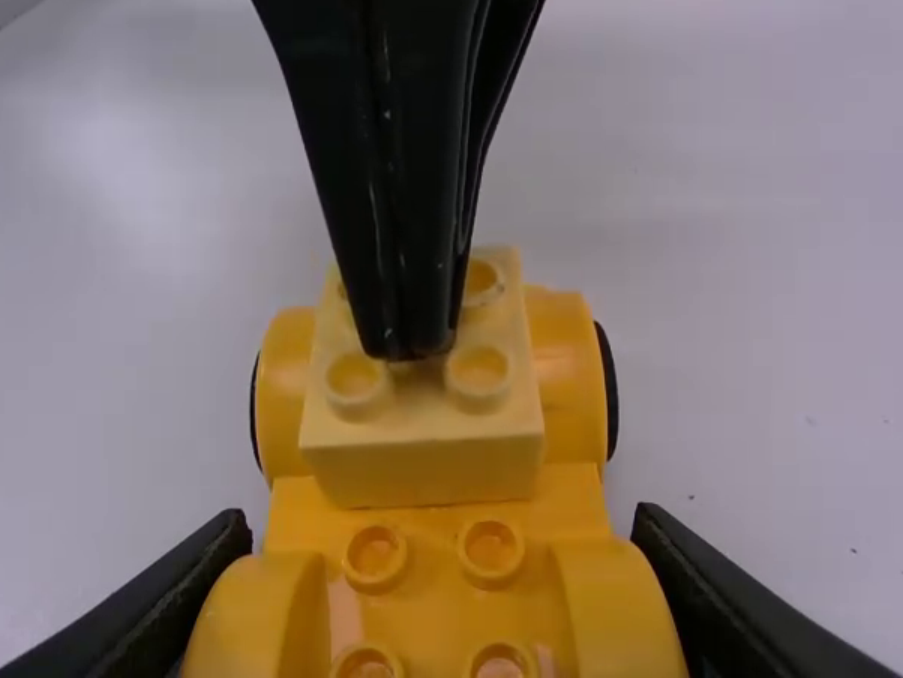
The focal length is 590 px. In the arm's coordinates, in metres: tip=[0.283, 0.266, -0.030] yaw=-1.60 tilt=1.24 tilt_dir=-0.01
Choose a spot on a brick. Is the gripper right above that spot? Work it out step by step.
Brick: at (429, 464)
Where the gripper would land: (442, 540)
Gap right in the image ≈ 0.000 m
Gap up in the image ≈ 0.003 m
Image right, in the arm's axes = (cos(yaw), sin(yaw)) = (cos(-1.60), sin(-1.60)) = (-0.029, -1.000)
Image up, in the arm's axes = (-sin(yaw), cos(yaw)) = (1.000, -0.029)
Move = gap right × image right + gap up × image up = 0.000 × (-0.029, -1.000) + 0.003 × (1.000, -0.029) = (0.003, 0.000) m
Goal = tip + move = (0.283, 0.266) + (0.003, 0.000) = (0.286, 0.266) m
Length of the move = √(0.003² + 0.000²) = 0.003 m
Lined up (within 0.02 m)? 0.003 < 0.02, so yes
